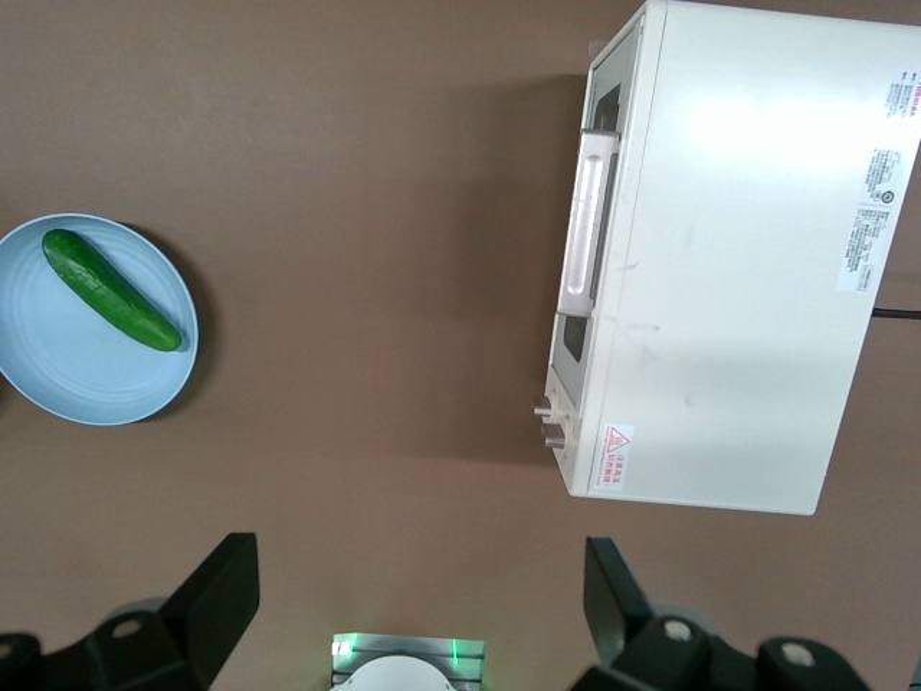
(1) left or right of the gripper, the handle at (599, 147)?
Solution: Right.
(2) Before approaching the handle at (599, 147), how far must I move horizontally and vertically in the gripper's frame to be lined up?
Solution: 4.0 inches right, 6.4 inches up.
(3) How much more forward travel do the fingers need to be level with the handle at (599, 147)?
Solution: 10.1 inches.
